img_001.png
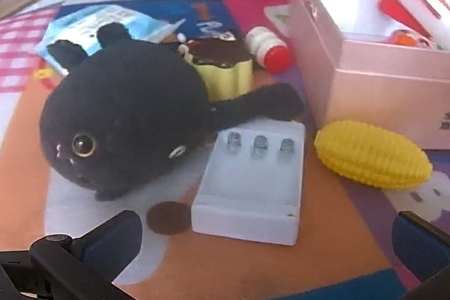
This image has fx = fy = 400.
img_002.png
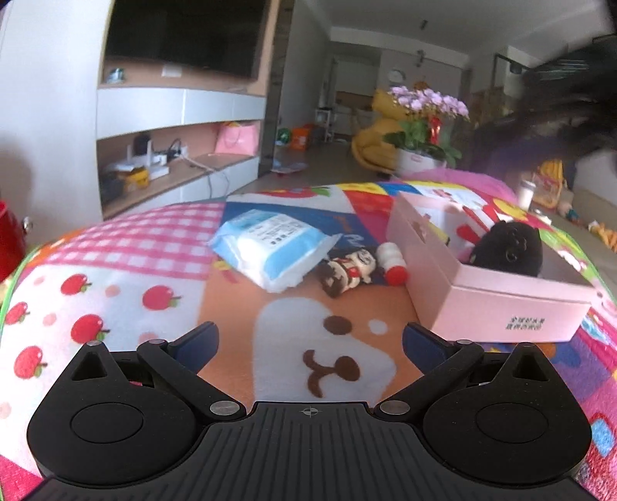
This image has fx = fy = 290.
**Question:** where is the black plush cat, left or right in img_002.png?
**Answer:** Right.

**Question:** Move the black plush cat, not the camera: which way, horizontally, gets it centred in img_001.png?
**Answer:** Right.

